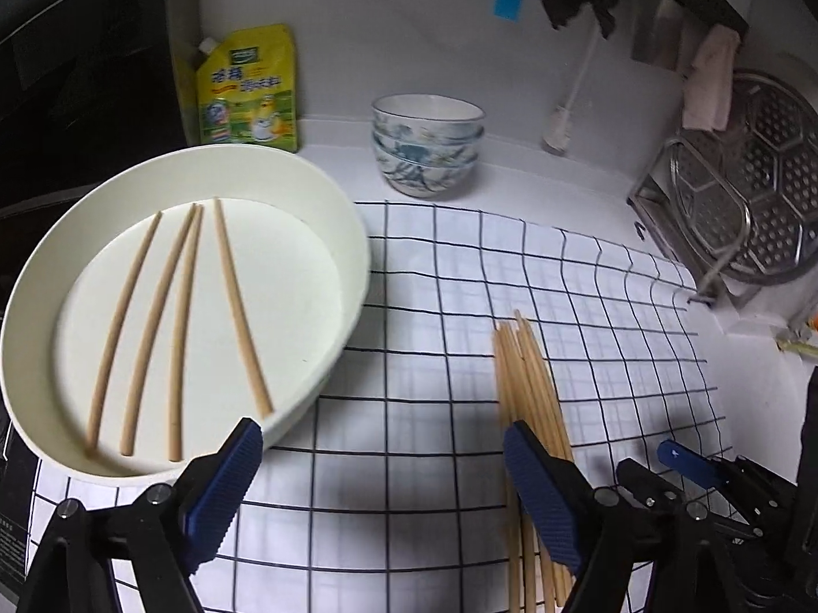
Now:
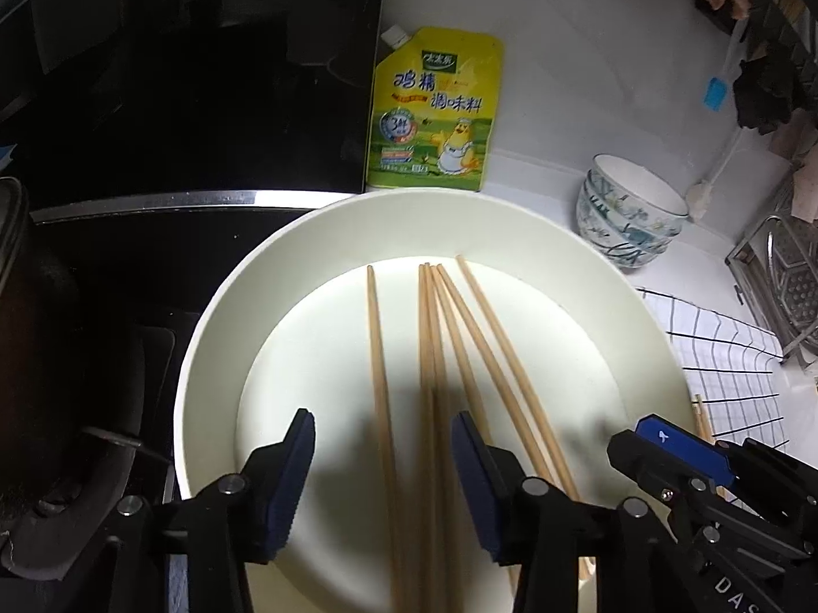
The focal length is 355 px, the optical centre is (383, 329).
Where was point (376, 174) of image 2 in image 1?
hidden
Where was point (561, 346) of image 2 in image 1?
[287, 249]
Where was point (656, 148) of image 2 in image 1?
[481, 81]
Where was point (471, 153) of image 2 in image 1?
[279, 121]
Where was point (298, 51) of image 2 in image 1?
[131, 76]
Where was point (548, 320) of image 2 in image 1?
[283, 231]
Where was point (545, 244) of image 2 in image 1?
[275, 169]
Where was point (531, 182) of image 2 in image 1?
[350, 137]
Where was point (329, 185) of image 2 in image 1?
hidden
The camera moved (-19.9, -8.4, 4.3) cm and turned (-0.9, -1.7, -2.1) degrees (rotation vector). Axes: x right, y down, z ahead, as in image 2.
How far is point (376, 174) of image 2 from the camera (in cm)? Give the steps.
In image 1: hidden, so can't triangulate
Depth by eye: about 33.9 cm
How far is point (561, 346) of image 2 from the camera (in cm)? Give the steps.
In image 1: (287, 249)
Lens distortion: too large to triangulate
Depth by eye: about 23.7 cm
